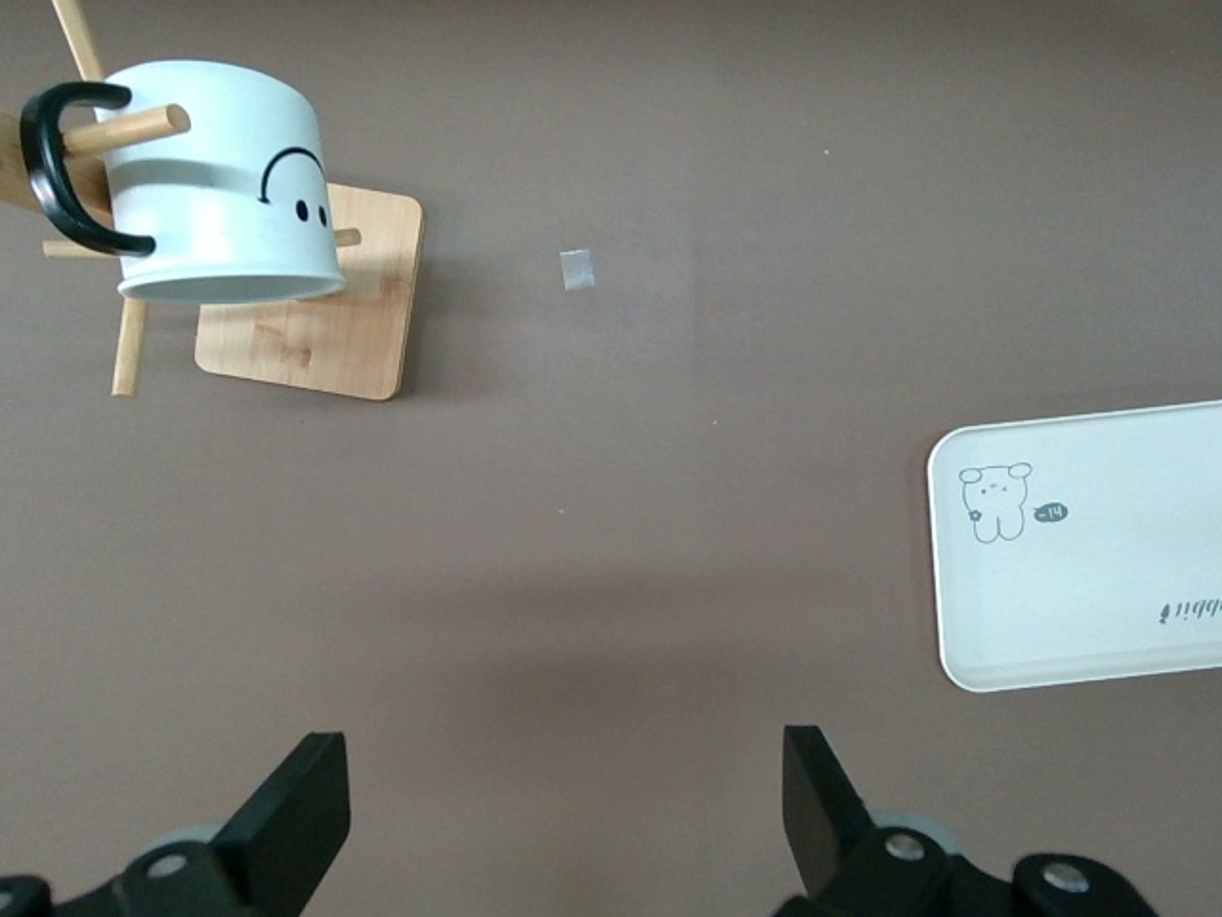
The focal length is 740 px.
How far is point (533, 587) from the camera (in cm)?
60.2
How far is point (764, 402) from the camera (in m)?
0.593
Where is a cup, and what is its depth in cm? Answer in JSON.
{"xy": [222, 209], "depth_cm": 29.4}
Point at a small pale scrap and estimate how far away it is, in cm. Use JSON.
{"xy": [575, 262], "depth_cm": 58.4}
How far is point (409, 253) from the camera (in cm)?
57.2
